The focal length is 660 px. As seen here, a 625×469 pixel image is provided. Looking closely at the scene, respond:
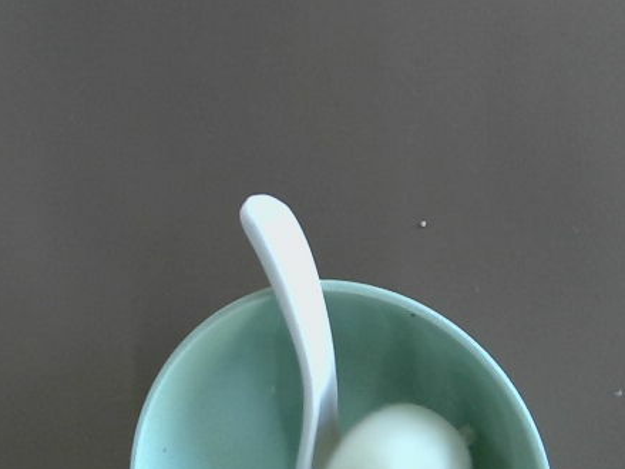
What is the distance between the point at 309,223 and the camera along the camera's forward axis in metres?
0.27

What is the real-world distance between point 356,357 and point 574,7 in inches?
6.17

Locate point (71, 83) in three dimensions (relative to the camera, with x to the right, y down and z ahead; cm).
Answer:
(-10.9, -6.8, 29.2)

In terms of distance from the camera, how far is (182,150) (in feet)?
0.92

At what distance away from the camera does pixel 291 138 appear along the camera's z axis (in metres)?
0.27

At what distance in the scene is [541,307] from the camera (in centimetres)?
25.0

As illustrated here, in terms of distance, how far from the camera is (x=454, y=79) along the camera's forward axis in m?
0.26

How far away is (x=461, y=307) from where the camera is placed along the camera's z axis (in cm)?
25.5

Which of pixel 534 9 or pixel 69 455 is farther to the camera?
pixel 69 455

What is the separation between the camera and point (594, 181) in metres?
0.25

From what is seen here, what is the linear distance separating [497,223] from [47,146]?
0.648 ft

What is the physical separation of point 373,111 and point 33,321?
0.571 ft

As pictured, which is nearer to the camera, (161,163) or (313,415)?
(313,415)

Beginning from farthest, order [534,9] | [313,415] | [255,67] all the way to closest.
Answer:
[255,67]
[534,9]
[313,415]

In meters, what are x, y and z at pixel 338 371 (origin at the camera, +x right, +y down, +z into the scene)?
(0.010, 0.051, 0.249)

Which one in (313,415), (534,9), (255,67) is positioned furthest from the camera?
(255,67)

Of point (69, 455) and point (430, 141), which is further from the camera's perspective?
point (69, 455)

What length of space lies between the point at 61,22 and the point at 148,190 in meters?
0.09

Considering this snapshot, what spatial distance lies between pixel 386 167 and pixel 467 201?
34mm

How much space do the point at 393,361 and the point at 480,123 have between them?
0.10m

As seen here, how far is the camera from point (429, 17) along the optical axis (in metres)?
0.26

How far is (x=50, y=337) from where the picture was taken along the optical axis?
287mm

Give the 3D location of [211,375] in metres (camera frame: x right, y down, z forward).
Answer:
(-0.036, 0.050, 0.233)
